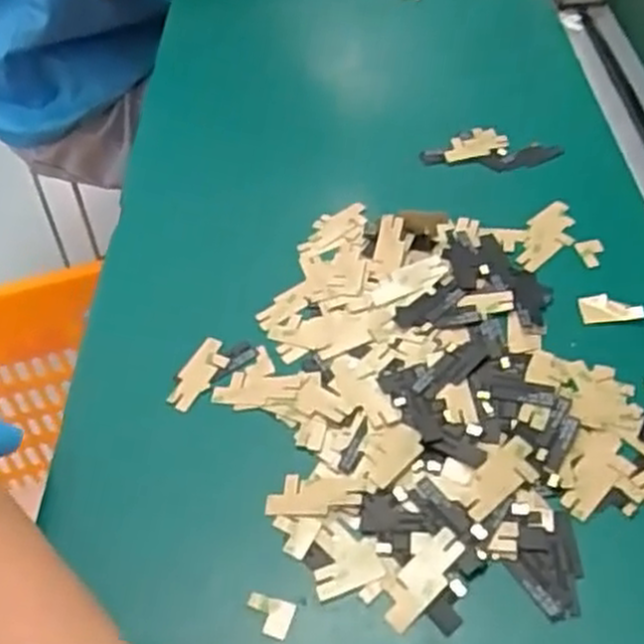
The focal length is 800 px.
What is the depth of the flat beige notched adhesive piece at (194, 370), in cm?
38.3
